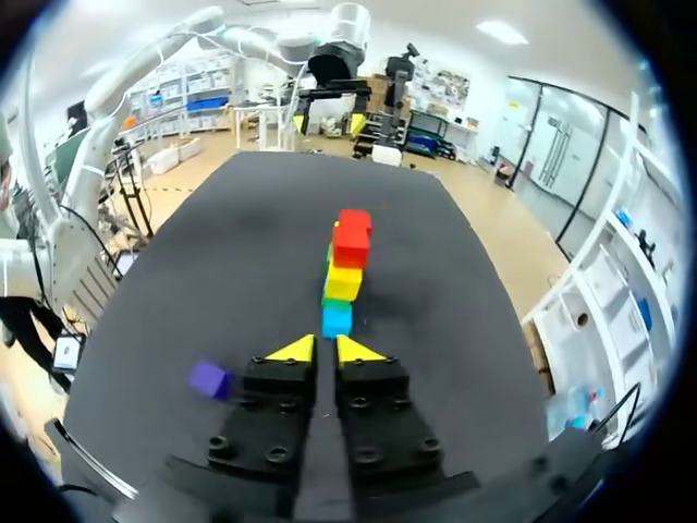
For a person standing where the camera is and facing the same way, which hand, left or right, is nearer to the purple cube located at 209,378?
Left
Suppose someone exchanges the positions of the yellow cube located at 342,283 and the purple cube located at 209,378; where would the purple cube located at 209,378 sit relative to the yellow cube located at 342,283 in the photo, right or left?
Right
